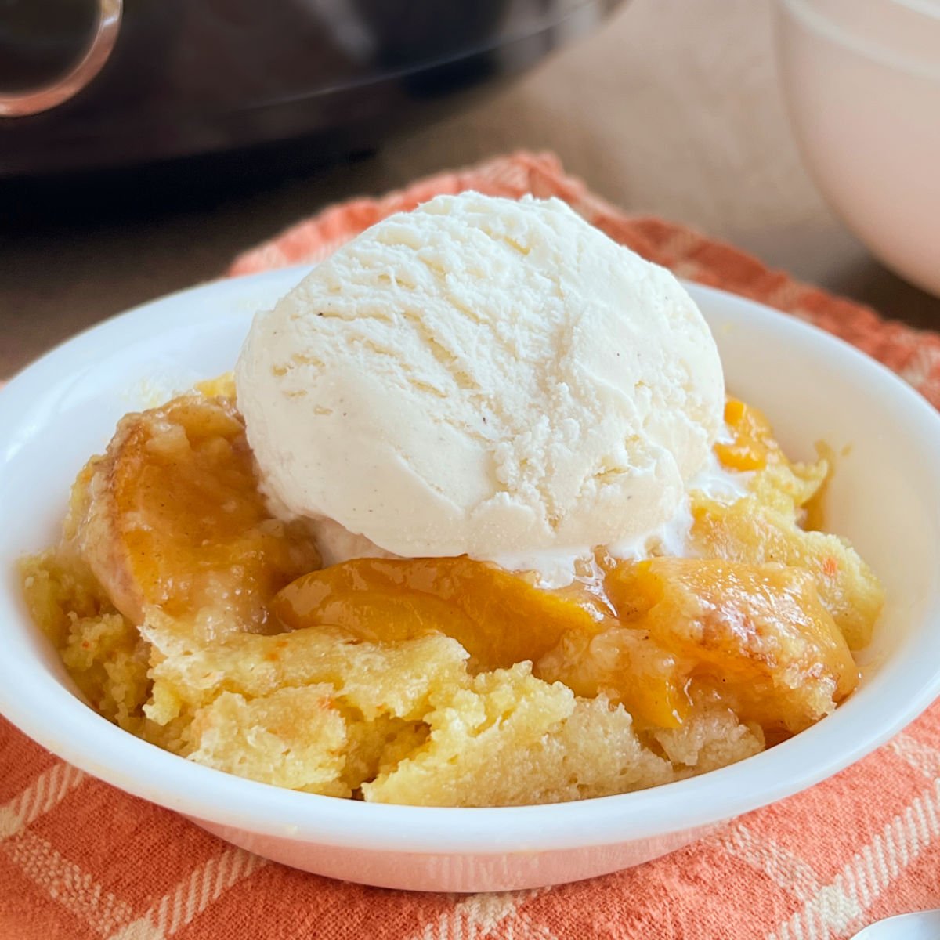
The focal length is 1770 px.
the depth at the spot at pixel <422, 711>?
21.5 cm
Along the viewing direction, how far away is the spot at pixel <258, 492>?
24.4 cm
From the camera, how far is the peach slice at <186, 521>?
23.4 cm
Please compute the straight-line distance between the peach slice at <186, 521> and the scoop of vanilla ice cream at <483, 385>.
4.3 cm
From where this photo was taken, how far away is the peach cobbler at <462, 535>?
22.6 cm
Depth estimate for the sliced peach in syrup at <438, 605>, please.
22.6 cm
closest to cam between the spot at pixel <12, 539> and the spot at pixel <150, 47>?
the spot at pixel <12, 539>
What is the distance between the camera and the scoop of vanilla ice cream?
23.1 cm
